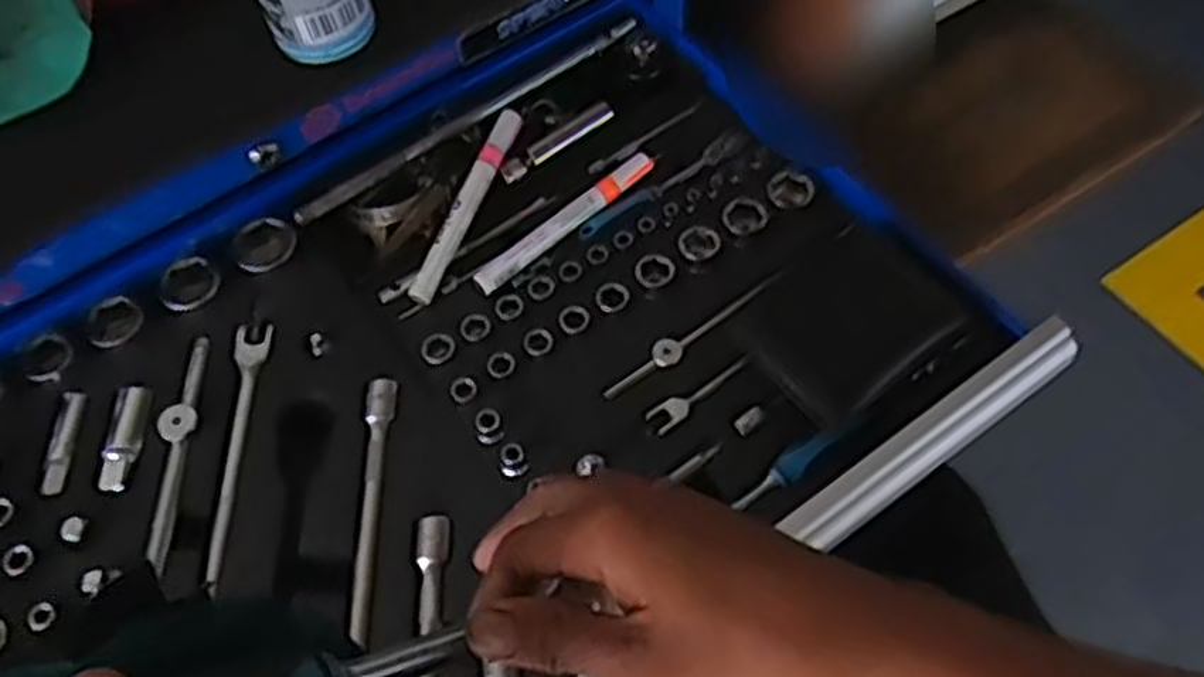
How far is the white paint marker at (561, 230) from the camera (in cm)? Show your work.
Edge pixels: (478, 286), (651, 158)
Real size across the line of sight: about 13.9 cm
Apparent size = sqrt((651 - 478)^2 + (286 - 158)^2) = 215 px
Focal length: about 1010 px
Distance = focal length * real size / apparent size = 1010 * 13.9 / 215 = 65.3 cm
